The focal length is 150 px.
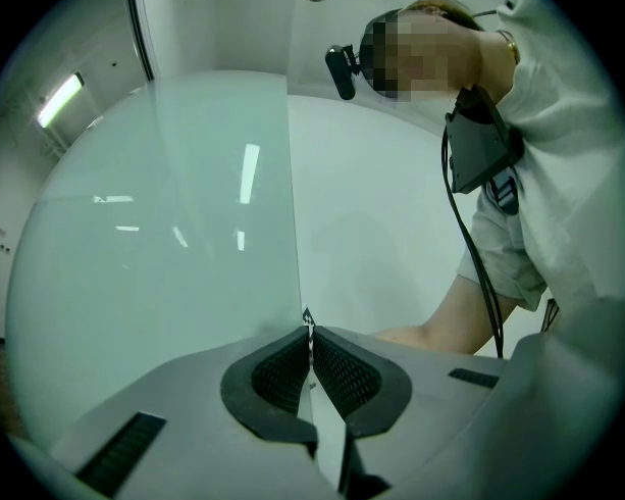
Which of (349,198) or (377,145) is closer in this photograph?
(349,198)

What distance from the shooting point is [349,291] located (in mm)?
442

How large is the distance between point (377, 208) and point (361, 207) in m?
0.070

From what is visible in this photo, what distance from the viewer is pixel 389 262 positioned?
0.490 m

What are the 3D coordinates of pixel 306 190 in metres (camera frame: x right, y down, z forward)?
(-0.022, -0.215, 0.532)

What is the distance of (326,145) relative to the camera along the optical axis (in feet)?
2.123

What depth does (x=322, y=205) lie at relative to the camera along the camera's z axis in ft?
1.711

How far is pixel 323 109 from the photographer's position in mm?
773

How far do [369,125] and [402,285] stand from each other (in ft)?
3.149

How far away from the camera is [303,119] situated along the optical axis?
0.706 metres

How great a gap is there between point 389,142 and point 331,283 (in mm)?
882

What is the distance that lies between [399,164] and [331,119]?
46.2 centimetres

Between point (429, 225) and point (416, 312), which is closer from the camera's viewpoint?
point (416, 312)

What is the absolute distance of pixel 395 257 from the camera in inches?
19.66

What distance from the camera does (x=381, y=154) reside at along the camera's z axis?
0.682 meters

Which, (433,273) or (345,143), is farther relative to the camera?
(345,143)

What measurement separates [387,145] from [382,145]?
4.0cm

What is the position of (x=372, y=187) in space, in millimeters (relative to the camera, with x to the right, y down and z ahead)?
(248, -260, 589)

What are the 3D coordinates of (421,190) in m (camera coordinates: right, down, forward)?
(0.531, -0.292, 0.636)

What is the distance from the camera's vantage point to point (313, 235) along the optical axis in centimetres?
47.8

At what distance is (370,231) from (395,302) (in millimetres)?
254
